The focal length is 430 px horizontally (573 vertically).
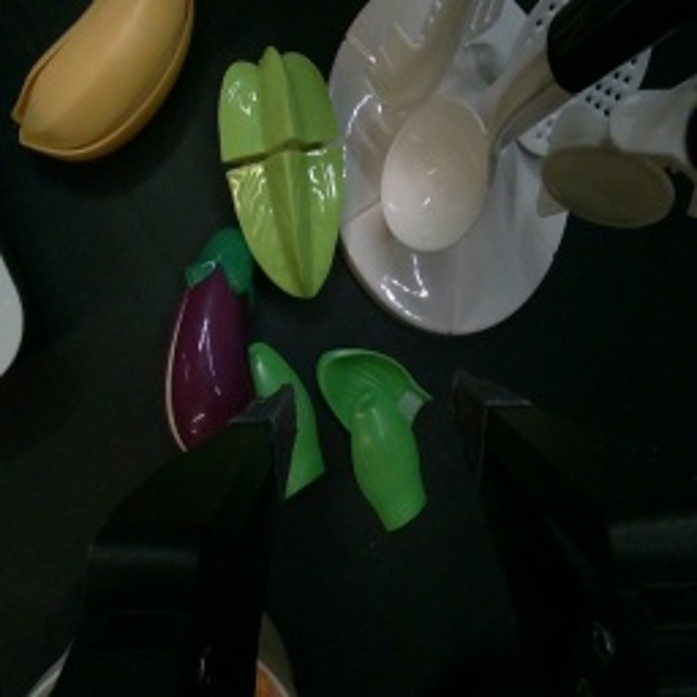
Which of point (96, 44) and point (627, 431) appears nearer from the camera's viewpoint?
point (96, 44)

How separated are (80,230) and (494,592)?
253 millimetres

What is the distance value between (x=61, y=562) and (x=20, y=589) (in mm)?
18

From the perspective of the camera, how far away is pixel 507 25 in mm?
218

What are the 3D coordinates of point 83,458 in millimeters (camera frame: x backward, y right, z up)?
(-192, -121, -38)

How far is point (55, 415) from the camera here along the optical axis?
18.9 cm

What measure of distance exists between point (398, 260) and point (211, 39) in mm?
121

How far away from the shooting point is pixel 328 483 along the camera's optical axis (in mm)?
218

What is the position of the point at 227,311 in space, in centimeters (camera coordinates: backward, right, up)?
(-18.2, -5.3, 1.1)

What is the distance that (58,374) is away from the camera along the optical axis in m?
0.190

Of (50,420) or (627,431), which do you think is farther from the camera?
(627,431)

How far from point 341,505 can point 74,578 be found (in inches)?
4.90

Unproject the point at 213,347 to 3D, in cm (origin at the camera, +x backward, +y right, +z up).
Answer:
(-17.8, -5.7, 0.0)

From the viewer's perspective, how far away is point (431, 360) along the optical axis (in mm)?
230

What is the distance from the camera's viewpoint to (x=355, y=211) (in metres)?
0.210

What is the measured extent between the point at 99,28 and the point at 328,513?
0.188 metres

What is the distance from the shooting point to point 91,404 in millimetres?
192

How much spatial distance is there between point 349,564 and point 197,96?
189 millimetres

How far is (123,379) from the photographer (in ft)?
0.641

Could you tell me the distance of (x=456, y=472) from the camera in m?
0.233
